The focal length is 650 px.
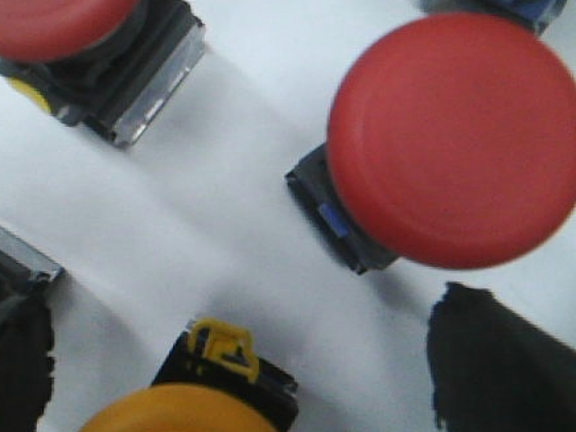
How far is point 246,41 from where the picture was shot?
171mm

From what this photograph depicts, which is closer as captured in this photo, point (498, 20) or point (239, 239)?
point (498, 20)

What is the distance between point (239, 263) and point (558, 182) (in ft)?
0.295

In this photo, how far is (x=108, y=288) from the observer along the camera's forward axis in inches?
6.53

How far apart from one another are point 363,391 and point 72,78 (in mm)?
104

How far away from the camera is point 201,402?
0.094 metres

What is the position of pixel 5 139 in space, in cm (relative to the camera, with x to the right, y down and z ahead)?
(-7.5, -2.0, 16.7)

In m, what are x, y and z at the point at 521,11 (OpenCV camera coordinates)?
(0.054, -0.048, 0.155)

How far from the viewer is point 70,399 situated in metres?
0.164

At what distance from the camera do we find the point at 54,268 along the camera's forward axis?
157mm

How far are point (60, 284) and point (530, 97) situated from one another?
0.400ft

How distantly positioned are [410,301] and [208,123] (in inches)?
2.74

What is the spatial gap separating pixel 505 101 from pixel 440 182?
1.5 centimetres

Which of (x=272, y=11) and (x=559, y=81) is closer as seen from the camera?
(x=559, y=81)

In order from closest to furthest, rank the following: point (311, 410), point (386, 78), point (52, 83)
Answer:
1. point (386, 78)
2. point (52, 83)
3. point (311, 410)

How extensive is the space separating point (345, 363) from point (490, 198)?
8.4cm

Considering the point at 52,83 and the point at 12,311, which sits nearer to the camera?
the point at 12,311

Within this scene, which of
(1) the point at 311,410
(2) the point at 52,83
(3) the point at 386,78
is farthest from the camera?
(1) the point at 311,410

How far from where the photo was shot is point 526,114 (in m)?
0.096

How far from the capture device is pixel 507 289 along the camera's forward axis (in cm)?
17.2

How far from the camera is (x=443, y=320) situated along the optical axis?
0.121 meters

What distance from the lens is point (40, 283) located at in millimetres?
147

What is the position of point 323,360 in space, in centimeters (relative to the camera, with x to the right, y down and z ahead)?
(0.9, 3.6, 16.8)
